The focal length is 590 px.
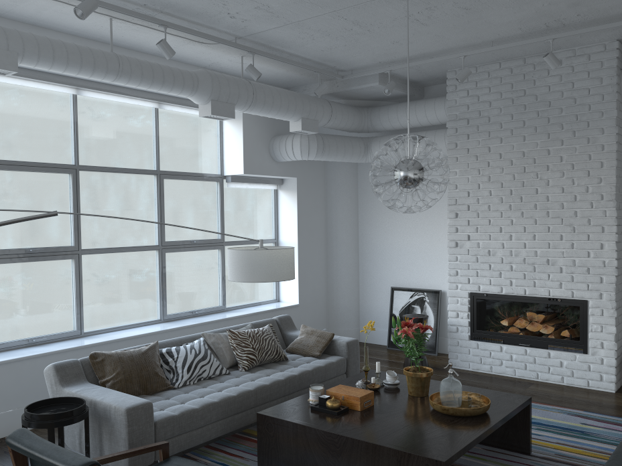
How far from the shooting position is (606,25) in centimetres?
481

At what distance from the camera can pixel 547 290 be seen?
5.83 m

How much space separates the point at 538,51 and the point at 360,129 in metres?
2.20

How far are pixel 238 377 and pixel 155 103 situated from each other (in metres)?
2.98

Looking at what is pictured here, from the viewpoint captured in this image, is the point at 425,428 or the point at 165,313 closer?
the point at 425,428

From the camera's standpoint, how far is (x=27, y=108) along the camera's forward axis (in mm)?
20564

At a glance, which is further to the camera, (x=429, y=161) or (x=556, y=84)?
(x=556, y=84)

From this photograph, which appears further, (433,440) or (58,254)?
(58,254)

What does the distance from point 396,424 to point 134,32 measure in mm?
3723

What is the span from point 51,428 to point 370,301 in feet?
16.2

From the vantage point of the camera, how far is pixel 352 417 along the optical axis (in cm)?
370

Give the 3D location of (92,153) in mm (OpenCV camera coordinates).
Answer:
(-8432, -3059, 22850)

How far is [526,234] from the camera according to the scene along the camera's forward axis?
5948 mm

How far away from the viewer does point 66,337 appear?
529 centimetres

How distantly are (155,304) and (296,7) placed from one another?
21.1 m

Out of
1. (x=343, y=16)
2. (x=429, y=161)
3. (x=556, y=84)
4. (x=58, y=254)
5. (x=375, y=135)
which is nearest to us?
(x=429, y=161)

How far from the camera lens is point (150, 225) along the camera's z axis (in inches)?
962

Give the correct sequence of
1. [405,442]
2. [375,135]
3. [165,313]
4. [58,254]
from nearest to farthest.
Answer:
[405,442] < [58,254] < [165,313] < [375,135]

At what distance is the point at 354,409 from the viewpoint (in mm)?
3839

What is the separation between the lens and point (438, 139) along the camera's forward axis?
663 centimetres

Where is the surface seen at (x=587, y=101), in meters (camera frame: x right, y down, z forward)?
(2.57, -1.22, 5.57)

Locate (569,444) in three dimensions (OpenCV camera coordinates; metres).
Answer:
(1.84, 1.51, 4.24)

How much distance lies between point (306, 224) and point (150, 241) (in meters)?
18.4
